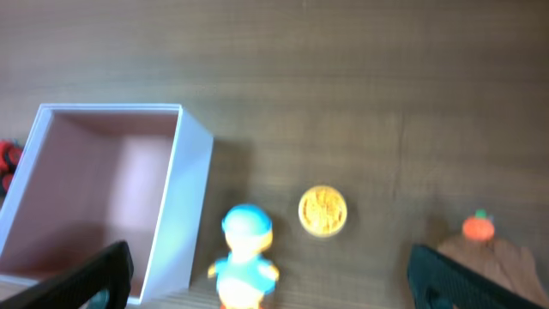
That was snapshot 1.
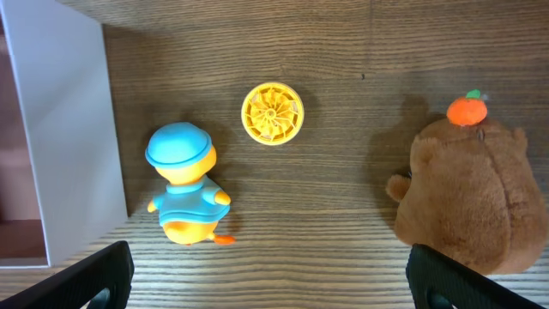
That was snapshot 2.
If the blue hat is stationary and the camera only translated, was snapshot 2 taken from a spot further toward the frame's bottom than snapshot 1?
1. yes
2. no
1.
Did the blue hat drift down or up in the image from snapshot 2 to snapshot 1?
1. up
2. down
2.
